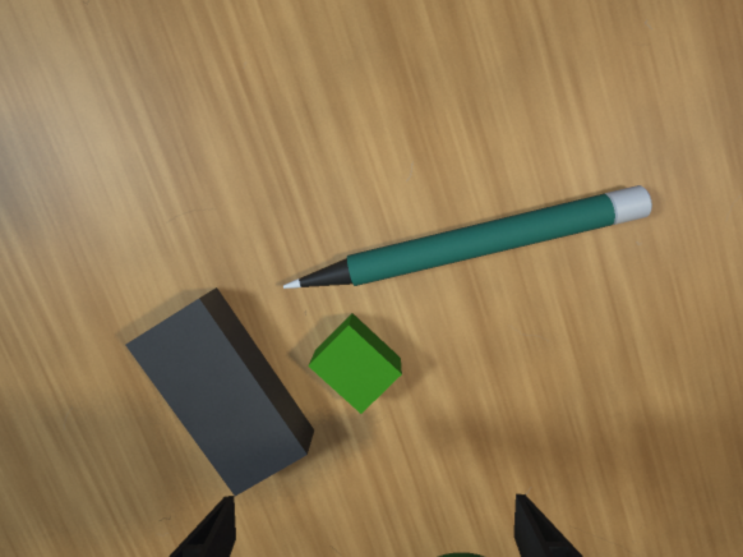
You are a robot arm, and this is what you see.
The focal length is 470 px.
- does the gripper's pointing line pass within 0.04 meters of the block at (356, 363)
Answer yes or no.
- Yes.
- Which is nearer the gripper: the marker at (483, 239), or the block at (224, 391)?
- The block.
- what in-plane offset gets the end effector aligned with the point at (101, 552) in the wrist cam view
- 0.129 meters left, then 0.077 meters down.
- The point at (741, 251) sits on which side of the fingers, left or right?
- Right.
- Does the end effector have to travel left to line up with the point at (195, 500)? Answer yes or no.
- Yes.
